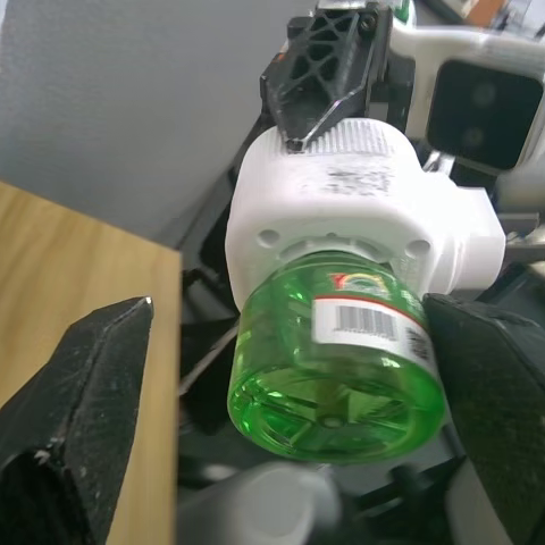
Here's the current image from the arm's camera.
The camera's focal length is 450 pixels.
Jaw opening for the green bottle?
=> 4.0 centimeters
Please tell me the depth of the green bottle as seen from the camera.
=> 8.1 centimeters
